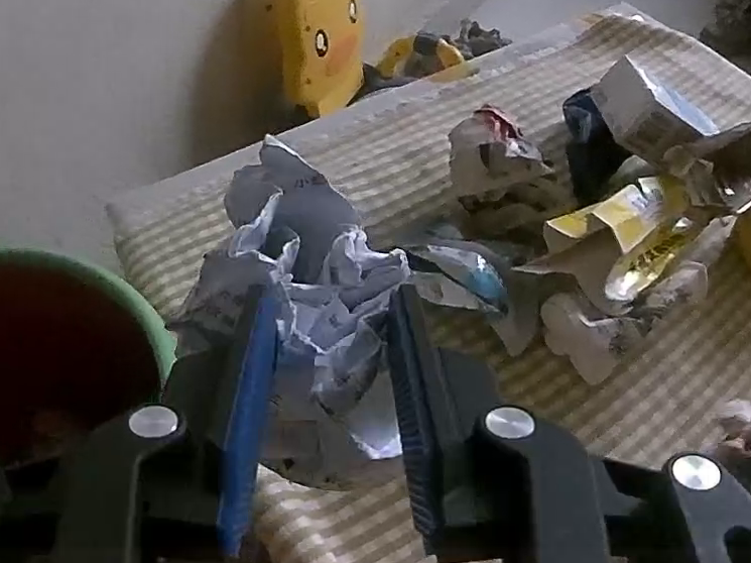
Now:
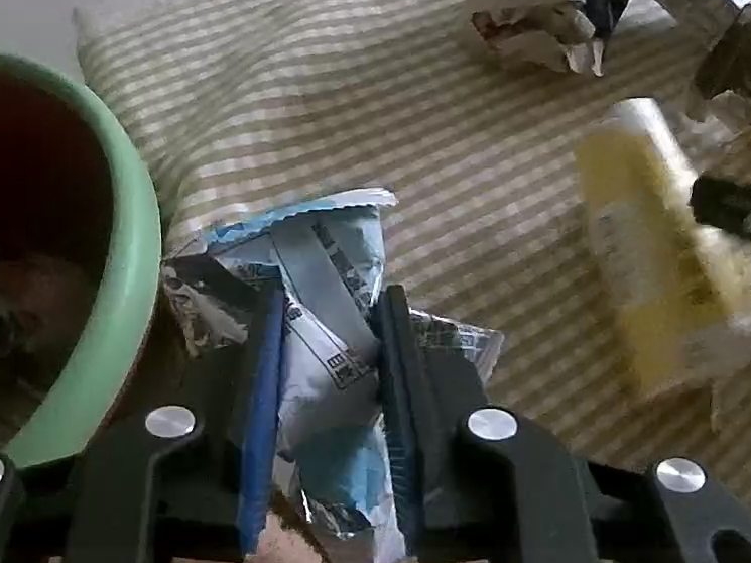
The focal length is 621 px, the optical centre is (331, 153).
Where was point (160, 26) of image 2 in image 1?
[185, 222]
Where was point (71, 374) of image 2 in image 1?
hidden
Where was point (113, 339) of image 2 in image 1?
hidden
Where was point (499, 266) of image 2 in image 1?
hidden
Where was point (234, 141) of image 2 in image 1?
hidden
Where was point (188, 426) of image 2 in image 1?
on the gripper
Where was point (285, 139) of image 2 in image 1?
hidden
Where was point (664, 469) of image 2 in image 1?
on the gripper
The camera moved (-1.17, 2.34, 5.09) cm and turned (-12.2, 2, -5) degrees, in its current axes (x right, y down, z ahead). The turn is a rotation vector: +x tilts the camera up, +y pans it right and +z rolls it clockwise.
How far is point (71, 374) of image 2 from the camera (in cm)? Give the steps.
Match in image 1: hidden, so can't triangulate
Depth by eye ≈ 17.8 cm
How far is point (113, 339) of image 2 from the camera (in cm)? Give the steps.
Match in image 1: hidden, so can't triangulate
Depth by eye ≈ 19.1 cm
